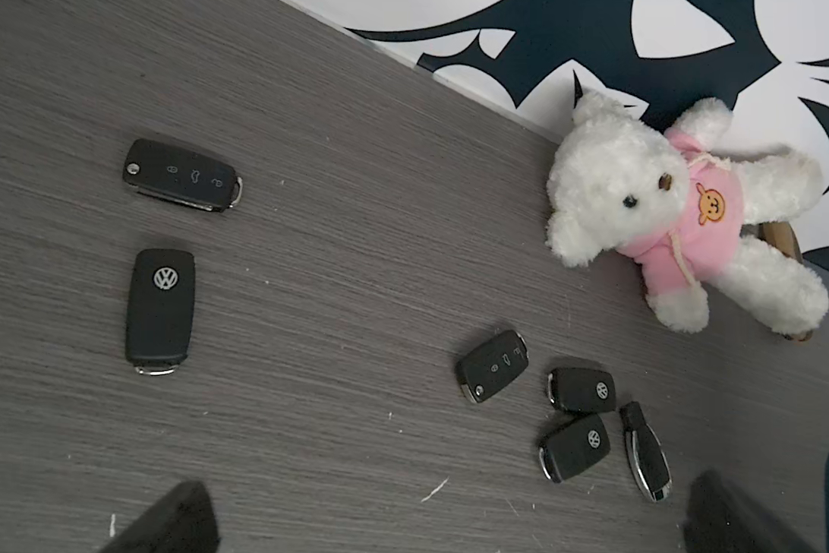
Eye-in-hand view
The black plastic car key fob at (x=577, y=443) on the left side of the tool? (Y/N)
N
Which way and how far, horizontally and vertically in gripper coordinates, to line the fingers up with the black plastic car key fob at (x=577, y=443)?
right 0.108 m / down 0.242 m
